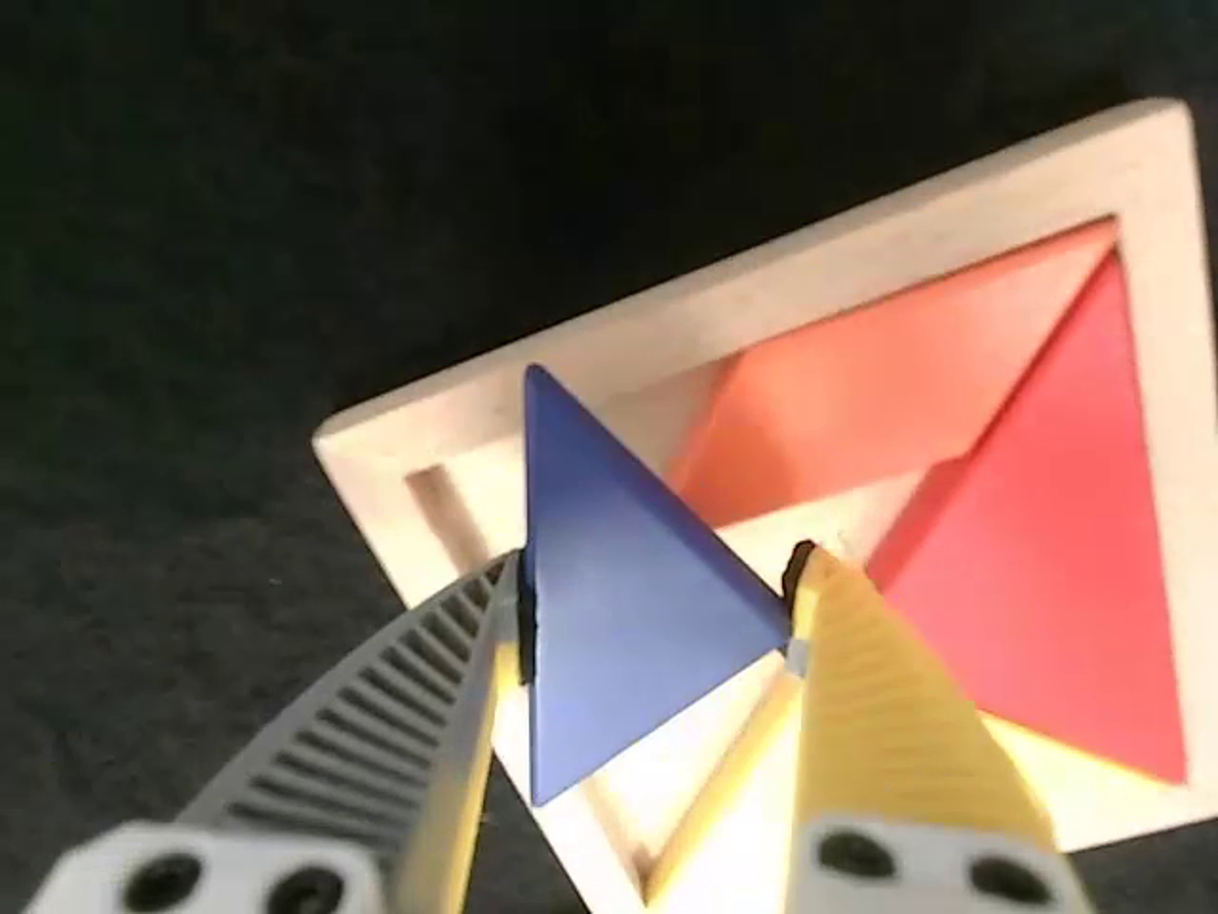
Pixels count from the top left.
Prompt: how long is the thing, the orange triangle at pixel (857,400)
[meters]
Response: Around 0.05 meters, longest side.

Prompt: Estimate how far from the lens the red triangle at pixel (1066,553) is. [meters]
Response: It's 0.13 meters away.

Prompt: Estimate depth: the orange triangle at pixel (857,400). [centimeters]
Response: Somewhere near 12 centimeters.

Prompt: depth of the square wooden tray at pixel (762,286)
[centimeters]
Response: Approximately 11 centimeters.

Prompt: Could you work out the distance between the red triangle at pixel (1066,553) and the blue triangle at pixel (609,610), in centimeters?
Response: Approximately 7 centimeters.

